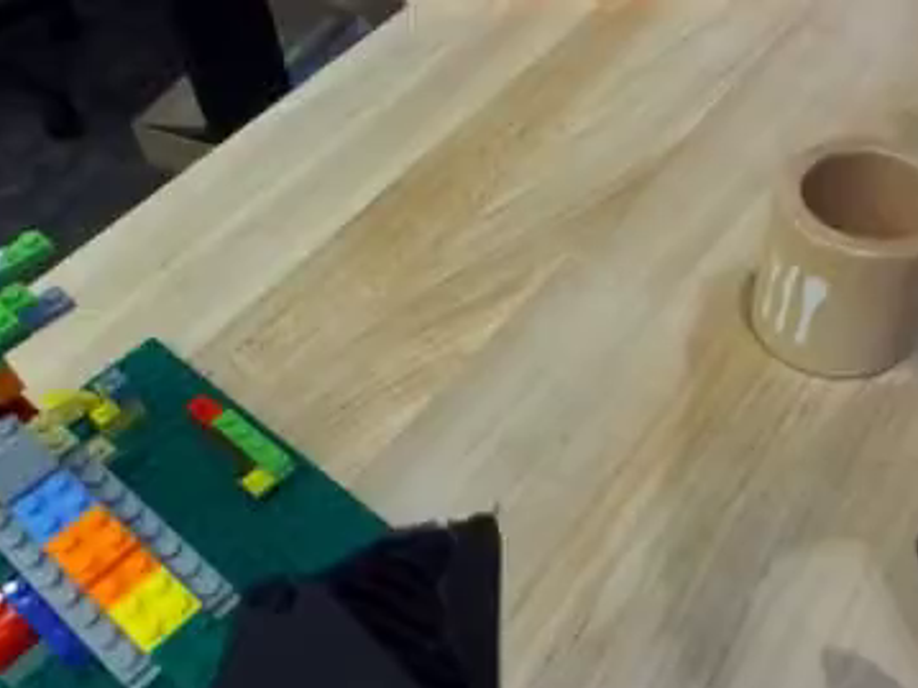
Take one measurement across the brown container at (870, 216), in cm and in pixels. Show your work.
Actual size ~ 7.6 cm
Opposite edges: (806, 368), (891, 149)
Size in the image = sqrt((891 - 806)**2 + (368 - 149)**2) = 235 px
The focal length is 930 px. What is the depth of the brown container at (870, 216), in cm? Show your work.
Distance from the camera = focal length * actual size / size in the image = 930 * 7.6 / 235 = 30.1 cm
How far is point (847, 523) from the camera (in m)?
0.29
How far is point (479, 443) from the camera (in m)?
0.32
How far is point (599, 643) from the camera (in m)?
0.28
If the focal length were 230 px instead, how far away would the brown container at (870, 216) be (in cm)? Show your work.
Distance from the camera = focal length * actual size / size in the image = 230 * 7.6 / 235 = 7.4 cm
